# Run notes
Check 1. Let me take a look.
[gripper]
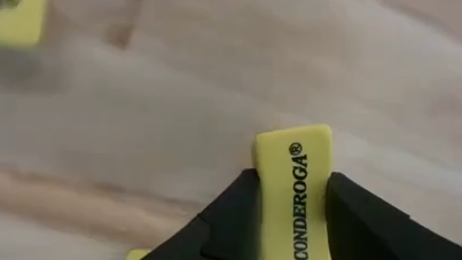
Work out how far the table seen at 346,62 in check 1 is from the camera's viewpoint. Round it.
about 13 centimeters
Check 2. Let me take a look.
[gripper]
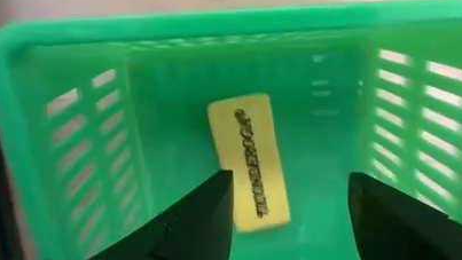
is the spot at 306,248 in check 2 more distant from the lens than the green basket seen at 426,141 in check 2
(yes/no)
yes
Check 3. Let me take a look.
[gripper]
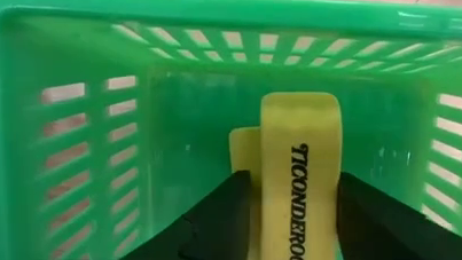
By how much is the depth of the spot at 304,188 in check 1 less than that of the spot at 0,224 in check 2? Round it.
4 centimeters
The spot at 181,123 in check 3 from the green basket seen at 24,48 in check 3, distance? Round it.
about 6 centimeters
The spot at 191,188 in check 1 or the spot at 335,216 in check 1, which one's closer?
the spot at 335,216 in check 1
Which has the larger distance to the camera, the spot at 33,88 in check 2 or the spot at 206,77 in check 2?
the spot at 206,77 in check 2
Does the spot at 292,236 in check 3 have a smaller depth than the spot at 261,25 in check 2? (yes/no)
no
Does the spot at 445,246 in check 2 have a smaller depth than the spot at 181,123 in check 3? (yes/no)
yes
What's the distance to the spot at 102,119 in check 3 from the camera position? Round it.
about 10 centimeters
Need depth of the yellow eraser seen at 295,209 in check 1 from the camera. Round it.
about 10 centimeters
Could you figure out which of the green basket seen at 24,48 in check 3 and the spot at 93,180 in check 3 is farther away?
the spot at 93,180 in check 3
